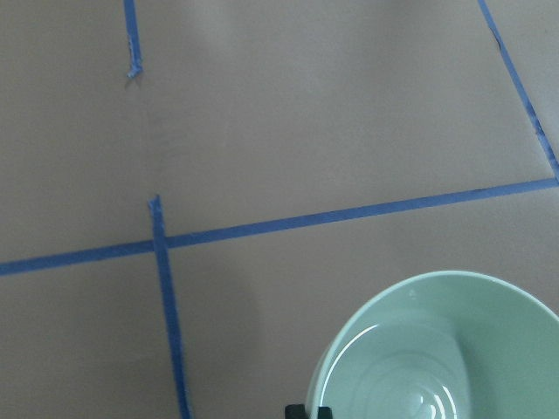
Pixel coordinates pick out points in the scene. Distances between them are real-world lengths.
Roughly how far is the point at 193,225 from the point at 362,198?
0.15m

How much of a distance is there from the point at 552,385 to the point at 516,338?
0.03 m

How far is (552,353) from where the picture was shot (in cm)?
19.2

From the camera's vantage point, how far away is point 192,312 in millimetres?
314

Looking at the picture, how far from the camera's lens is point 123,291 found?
31.0 centimetres

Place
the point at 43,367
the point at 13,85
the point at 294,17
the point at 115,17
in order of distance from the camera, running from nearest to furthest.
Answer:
the point at 43,367
the point at 13,85
the point at 115,17
the point at 294,17

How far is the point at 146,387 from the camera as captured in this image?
11.54 inches

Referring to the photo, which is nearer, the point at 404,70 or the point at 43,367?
the point at 43,367

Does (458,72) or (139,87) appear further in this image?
(458,72)

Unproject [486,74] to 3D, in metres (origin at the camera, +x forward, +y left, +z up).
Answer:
(0.437, -0.222, 0.148)

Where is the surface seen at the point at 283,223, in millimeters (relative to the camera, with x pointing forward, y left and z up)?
(349, -3, -10)

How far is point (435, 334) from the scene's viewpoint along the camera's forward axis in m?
0.21

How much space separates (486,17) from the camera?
463mm

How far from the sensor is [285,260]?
339mm

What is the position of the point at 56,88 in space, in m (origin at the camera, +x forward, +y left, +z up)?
(0.352, 0.194, 0.107)

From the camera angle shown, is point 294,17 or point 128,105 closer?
point 128,105

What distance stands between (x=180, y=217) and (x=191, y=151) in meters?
0.06

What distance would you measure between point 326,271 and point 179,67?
23.0 cm

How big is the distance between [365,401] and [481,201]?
25.3 centimetres

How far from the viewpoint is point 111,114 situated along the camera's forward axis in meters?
0.35

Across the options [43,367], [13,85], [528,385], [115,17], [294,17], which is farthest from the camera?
[294,17]

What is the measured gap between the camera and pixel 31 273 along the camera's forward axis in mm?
303

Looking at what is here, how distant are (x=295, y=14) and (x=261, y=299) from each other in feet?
0.96
